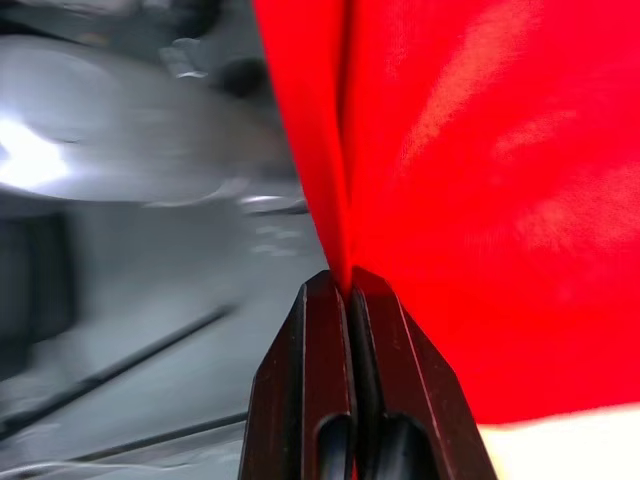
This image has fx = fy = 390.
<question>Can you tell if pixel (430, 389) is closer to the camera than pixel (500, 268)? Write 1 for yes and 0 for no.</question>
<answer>1</answer>
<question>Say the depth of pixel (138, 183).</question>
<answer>Maybe 25.1 cm.</answer>
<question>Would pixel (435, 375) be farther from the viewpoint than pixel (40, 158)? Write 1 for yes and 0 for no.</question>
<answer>0</answer>
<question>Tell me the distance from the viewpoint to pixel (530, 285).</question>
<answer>Roughly 10.9 cm.</answer>
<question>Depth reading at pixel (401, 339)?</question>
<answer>Depth: 6.8 cm.</answer>
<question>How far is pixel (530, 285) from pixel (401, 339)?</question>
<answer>About 6.0 cm apart.</answer>
